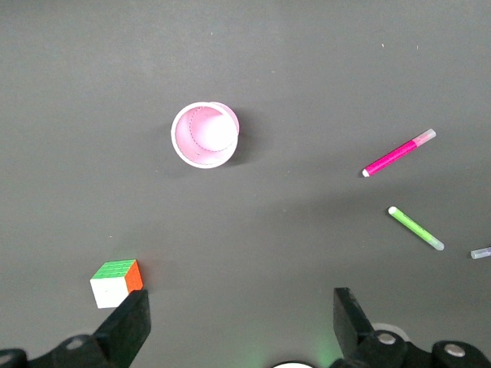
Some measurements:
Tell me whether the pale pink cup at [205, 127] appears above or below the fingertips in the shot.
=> Above
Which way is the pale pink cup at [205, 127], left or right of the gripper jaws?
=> Left
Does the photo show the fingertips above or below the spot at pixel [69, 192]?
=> Below
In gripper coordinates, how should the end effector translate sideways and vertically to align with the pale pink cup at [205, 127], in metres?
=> Left: 0.084 metres / up: 0.133 metres
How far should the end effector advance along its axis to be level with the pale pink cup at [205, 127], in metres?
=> Approximately 0.364 metres
